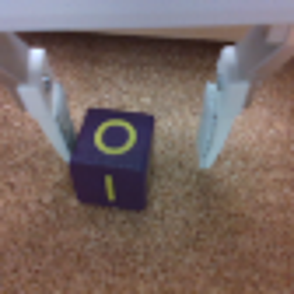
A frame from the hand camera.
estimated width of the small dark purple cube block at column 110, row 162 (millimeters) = 34
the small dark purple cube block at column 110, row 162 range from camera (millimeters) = 162
